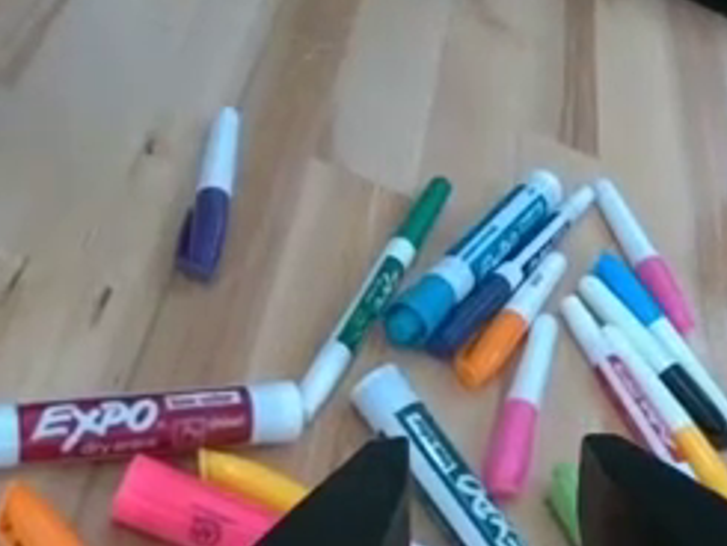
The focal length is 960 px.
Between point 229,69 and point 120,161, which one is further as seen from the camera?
point 229,69

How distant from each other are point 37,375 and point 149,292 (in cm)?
4.8

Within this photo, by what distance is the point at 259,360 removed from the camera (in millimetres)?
316

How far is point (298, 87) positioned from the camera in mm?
416

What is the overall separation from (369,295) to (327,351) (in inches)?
1.22

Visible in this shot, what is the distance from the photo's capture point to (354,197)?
38.4 centimetres

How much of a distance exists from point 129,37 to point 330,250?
12.5 centimetres

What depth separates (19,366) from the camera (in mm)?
284

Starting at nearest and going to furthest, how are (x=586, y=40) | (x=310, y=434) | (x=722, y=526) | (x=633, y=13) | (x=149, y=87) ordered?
(x=722, y=526), (x=310, y=434), (x=149, y=87), (x=586, y=40), (x=633, y=13)

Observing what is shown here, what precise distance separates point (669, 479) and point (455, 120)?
1.195 feet

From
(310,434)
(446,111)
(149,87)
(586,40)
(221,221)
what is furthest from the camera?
(586,40)

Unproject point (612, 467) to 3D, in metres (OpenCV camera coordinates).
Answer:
(0.025, 0.020, 0.095)

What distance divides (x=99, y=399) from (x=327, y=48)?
229 millimetres

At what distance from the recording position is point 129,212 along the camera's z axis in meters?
0.337

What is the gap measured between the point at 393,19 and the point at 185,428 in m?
0.276

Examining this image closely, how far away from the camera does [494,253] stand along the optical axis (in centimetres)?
37.0

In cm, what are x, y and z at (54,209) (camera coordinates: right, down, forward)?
(-10.2, -2.1, 32.7)

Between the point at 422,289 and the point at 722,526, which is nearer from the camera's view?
the point at 722,526

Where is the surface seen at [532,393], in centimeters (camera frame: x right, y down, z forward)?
(6.0, 4.3, 33.7)

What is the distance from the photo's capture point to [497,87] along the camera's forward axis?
474 millimetres

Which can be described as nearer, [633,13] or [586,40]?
[586,40]

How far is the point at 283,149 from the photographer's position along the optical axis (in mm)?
387

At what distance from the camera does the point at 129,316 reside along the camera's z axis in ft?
1.015
